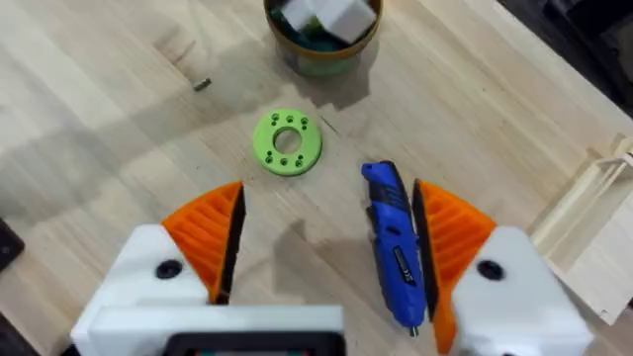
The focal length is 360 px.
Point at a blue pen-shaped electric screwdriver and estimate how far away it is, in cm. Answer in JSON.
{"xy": [390, 209], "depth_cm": 44.1}
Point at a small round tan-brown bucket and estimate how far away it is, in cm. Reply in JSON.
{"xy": [313, 63], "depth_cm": 43.4}
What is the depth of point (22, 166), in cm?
46.6
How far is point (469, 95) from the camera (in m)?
0.513
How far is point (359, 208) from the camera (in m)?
0.480
